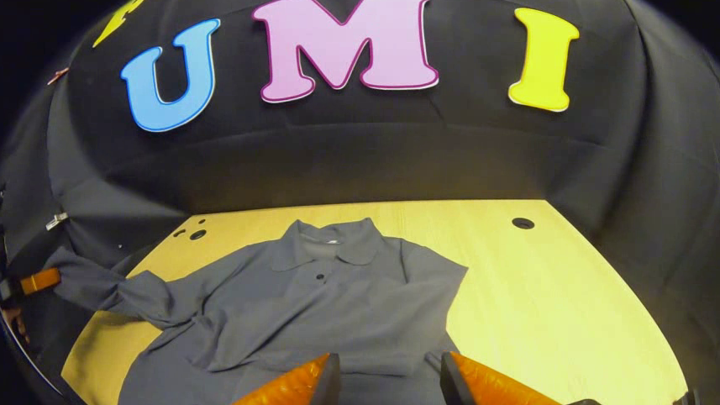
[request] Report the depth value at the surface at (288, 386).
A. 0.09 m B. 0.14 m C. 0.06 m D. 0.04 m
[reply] A
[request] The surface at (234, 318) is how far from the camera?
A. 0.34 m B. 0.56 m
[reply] A
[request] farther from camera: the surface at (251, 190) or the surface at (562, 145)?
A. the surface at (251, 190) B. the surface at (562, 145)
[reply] A
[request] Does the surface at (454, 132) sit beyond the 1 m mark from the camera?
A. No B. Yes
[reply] A
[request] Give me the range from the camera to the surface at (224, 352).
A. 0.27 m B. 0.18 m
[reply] A
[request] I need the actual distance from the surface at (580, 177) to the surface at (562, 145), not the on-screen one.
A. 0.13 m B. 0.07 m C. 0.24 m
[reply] A
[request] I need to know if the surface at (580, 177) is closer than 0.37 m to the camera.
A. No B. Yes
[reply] A
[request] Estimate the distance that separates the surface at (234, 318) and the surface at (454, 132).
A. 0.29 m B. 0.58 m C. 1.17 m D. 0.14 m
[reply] B
